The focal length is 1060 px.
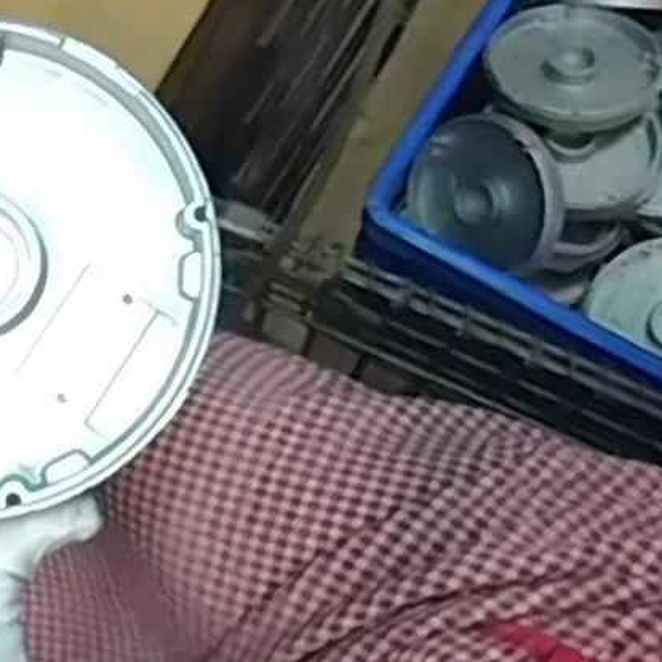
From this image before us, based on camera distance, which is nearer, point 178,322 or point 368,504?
point 178,322

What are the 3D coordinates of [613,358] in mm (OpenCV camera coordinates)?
(208, 19, 851)

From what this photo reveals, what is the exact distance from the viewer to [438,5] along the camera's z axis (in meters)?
1.222

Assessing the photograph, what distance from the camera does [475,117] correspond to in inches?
35.28

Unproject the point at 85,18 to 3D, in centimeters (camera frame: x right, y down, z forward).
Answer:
(-11.0, -14.2, 46.2)

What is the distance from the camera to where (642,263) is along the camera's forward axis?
943 millimetres

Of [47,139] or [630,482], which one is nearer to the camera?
[47,139]

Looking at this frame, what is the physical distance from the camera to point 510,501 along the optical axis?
0.490 metres

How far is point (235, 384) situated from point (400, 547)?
0.384ft

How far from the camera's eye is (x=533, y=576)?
1.483 feet

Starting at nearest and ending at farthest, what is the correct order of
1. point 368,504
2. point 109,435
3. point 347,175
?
point 109,435
point 368,504
point 347,175

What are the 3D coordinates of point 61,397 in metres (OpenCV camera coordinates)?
(-0.078, 0.019, 0.302)

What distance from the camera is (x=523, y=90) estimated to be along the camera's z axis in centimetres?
90.6

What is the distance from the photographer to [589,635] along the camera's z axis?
1.423ft

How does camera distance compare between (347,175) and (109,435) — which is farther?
(347,175)

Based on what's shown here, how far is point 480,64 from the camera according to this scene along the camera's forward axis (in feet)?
3.006

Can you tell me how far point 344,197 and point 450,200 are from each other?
0.249 metres

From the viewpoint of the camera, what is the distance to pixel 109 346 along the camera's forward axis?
309 millimetres

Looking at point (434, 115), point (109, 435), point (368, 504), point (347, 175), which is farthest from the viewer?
point (347, 175)

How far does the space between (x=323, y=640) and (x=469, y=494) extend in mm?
92

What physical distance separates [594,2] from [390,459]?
613mm

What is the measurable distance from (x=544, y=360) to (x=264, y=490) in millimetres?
341
